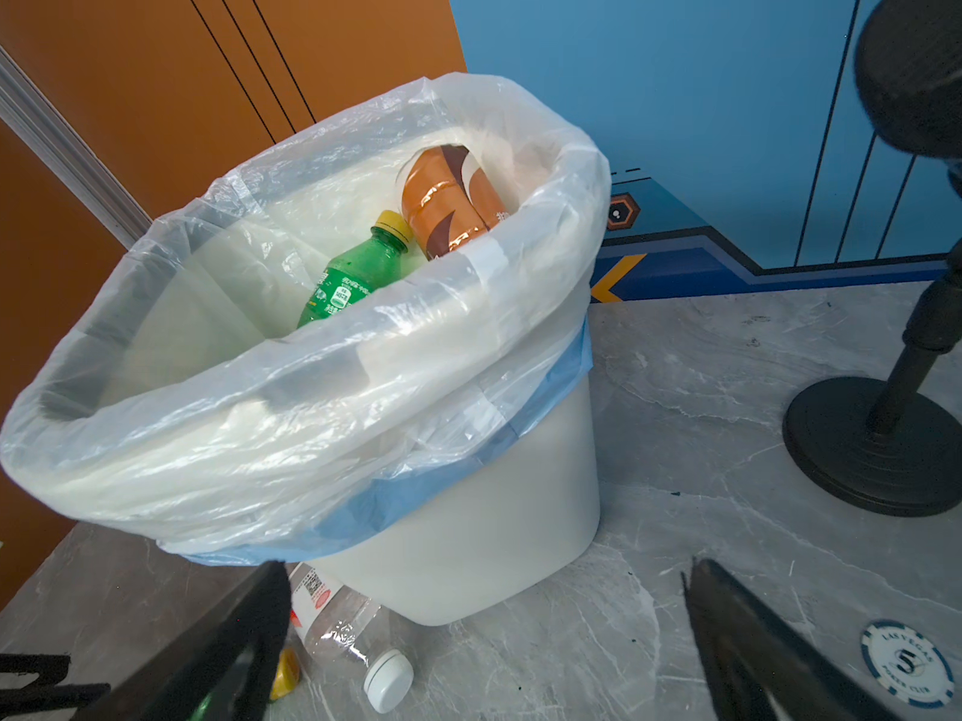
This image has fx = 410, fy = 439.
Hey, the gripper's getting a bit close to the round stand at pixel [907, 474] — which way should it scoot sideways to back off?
left
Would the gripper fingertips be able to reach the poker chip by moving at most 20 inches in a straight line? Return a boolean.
True
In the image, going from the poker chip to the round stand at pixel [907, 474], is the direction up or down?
up
